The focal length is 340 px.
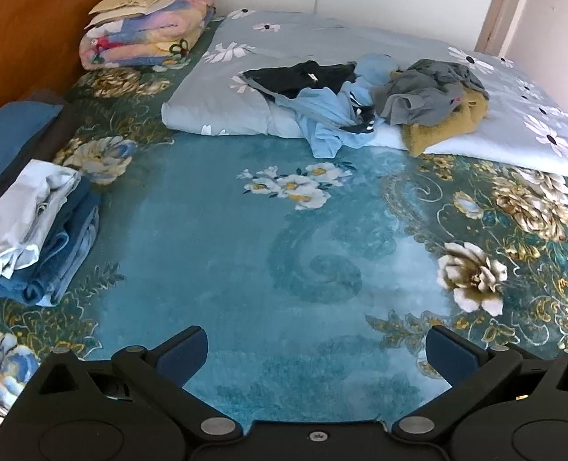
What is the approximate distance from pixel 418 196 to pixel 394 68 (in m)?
0.518

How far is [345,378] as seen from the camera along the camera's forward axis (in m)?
0.430

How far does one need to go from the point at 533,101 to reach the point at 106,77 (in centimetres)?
164.8

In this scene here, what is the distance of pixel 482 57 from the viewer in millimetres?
1369

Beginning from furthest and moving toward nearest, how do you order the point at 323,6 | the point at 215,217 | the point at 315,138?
the point at 323,6 → the point at 315,138 → the point at 215,217

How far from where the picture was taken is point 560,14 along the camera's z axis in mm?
1714

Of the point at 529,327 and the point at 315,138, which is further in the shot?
the point at 315,138

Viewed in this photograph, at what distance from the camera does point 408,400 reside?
15.96 inches

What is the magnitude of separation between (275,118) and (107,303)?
527 mm

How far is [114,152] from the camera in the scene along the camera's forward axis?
2.433 ft

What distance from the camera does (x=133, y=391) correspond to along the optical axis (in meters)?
0.075

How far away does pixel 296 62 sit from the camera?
3.173 feet

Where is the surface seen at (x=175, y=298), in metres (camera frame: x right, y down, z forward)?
(-0.170, 0.103, 0.504)

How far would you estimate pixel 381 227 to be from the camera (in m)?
0.618

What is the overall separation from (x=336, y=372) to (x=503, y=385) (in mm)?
400

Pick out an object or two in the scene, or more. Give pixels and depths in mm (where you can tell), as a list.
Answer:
- teal flowered blanket [314, 260]: 565 mm
- grey garment [428, 92]: 693 mm
- wooden headboard [19, 33]
- light blue shirt [328, 119]: 696 mm

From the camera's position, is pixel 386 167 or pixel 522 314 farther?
pixel 386 167

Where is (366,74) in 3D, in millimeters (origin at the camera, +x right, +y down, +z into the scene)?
(228, -451, 886)
